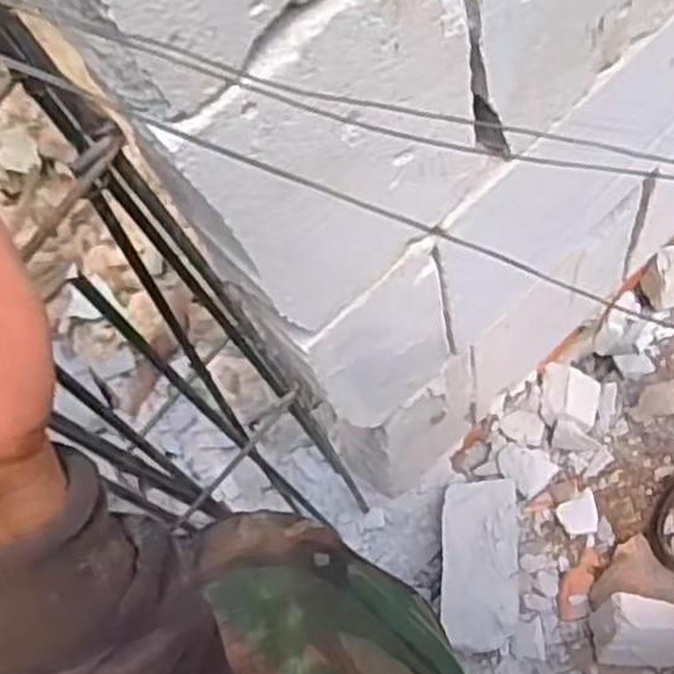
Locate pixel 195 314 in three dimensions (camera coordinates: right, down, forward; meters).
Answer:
(-0.160, -0.016, 1.061)

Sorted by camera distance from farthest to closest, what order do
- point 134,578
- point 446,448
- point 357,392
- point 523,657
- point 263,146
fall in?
point 446,448 → point 523,657 → point 357,392 → point 263,146 → point 134,578

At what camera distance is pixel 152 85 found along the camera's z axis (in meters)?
0.373

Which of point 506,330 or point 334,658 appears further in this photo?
point 506,330

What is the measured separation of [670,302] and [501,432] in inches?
10.79

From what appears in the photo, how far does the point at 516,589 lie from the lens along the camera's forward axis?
79.0 cm

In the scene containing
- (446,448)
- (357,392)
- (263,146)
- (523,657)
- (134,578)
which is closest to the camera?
(134,578)

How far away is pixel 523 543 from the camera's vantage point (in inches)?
35.44

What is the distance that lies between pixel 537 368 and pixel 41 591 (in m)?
0.800

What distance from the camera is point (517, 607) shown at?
78.1cm

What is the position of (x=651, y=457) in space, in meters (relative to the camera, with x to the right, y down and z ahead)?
(0.360, 0.133, 0.893)

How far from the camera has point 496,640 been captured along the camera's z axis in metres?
0.758

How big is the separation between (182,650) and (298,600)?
0.169 meters

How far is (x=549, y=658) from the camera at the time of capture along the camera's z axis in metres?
0.784

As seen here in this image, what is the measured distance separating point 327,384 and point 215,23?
29.7cm

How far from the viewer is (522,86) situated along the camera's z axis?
539mm

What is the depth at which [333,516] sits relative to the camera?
0.924 m

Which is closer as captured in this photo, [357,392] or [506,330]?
[357,392]

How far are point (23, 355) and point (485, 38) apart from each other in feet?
1.124

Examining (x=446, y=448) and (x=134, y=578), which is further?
(x=446, y=448)

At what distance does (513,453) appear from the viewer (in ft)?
3.154

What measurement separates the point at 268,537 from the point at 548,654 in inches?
18.03

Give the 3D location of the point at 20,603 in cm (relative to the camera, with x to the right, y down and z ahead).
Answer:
(-8.6, 7.4, 23.6)
